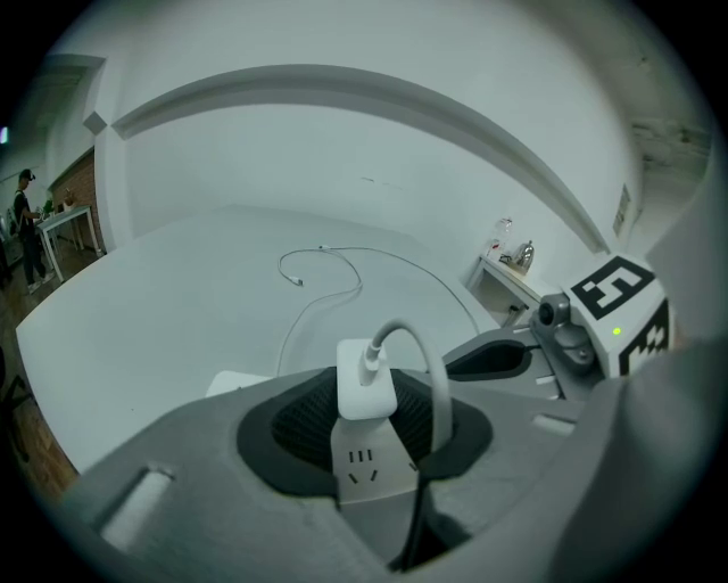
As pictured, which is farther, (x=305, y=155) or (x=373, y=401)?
(x=305, y=155)

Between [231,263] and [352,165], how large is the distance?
2.652ft

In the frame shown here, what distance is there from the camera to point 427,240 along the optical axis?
1.01 m

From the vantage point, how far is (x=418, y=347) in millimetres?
231

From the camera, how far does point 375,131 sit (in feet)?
2.29

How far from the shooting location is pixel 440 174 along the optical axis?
2.649ft

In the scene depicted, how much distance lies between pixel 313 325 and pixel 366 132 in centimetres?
98.5

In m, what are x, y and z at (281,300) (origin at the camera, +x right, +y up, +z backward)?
(-0.124, -0.016, -0.247)

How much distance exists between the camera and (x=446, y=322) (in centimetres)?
29.6

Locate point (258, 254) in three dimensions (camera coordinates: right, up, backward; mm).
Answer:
(-236, 79, -351)

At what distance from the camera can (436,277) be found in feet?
1.55

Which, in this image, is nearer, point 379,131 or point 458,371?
point 458,371

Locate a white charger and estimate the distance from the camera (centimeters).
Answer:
[366, 382], 9.5 centimeters

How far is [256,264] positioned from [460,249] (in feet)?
3.75

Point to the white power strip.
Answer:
[361, 468]

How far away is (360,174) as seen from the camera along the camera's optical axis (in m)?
0.82

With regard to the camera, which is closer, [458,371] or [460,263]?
[458,371]

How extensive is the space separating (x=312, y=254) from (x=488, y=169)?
1.14 meters

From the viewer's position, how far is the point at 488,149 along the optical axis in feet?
2.31
